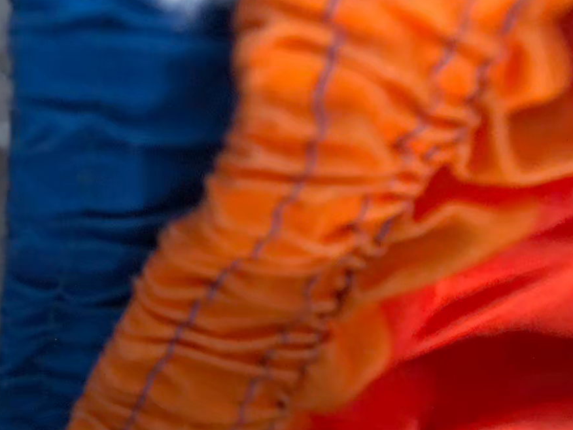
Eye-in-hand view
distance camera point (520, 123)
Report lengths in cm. ~7.6 centimetres
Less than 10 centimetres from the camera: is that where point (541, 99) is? yes
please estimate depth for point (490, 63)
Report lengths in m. ~0.071 metres
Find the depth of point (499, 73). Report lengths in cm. ~7.2 centimetres
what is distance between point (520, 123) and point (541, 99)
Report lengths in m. ~0.003 metres
